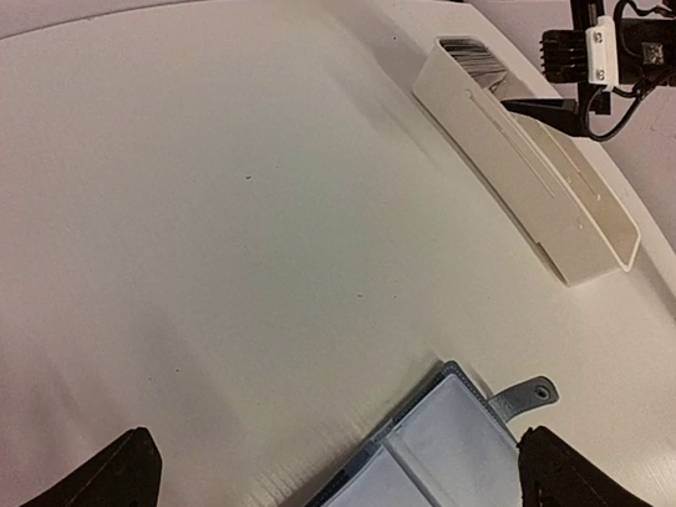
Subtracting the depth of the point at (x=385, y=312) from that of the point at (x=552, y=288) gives nine centimetres.
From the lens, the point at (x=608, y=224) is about thirty-seven centimetres away.
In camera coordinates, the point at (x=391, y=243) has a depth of twenty-nine centimetres.
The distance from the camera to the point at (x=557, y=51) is twenty-two centimetres.
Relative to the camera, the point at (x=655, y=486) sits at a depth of twenty-nine centimetres.
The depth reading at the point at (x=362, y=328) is twenty-four centimetres.
